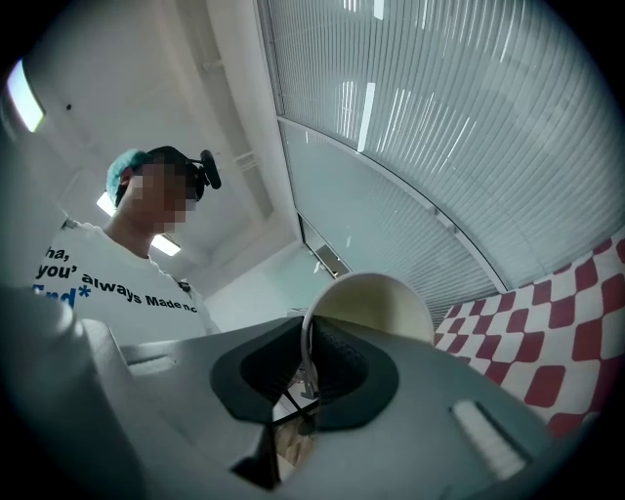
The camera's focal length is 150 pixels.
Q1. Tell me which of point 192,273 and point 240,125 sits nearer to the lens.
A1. Point 240,125

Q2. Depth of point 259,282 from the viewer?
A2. Around 2.42 m

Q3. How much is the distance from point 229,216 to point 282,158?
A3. Around 1.83 m

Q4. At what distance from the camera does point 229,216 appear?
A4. Around 2.56 m

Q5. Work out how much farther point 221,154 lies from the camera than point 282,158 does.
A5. Around 0.43 m

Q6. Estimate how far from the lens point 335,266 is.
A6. Around 2.53 m

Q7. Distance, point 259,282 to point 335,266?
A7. Around 1.34 m

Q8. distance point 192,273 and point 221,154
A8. Around 2.44 m

